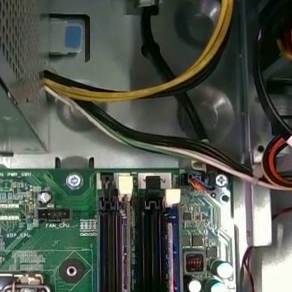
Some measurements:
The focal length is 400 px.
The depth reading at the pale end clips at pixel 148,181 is 19 centimetres.
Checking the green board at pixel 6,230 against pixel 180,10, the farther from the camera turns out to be pixel 180,10.
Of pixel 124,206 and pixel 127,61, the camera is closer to pixel 124,206.
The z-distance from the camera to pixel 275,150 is 18 centimetres.
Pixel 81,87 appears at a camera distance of 18 centimetres.
